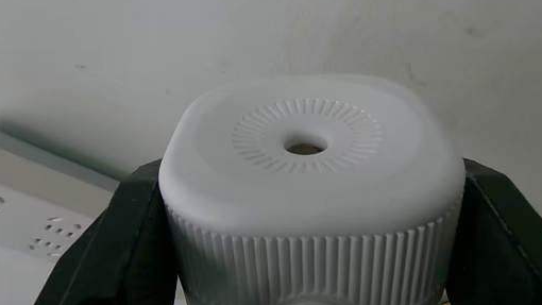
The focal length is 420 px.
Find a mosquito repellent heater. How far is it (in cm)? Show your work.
Location: (311, 188)
Edges: (171, 226), (455, 226)
Size in pixels = 455 - 171 = 284 px
Real size ≈ 4.8 cm
Distance = focal length * real size / size in pixels = 420 * 4.8 / 284 = 7.1 cm
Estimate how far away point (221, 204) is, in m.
0.065
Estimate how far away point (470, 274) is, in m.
0.073
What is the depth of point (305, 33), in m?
0.167
